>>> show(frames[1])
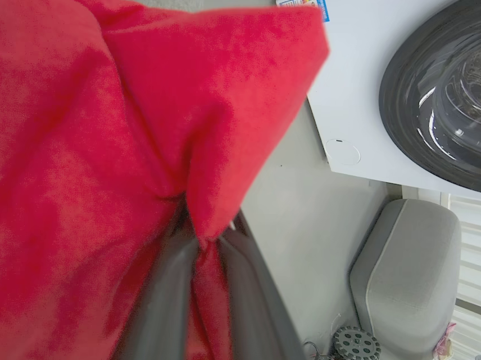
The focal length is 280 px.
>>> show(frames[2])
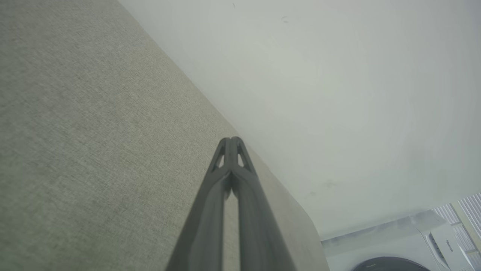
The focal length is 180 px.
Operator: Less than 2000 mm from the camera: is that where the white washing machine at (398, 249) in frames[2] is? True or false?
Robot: True
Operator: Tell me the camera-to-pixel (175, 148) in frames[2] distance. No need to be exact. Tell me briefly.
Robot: Looking through the camera, pixel (175, 148) in frames[2] is about 243 mm away.
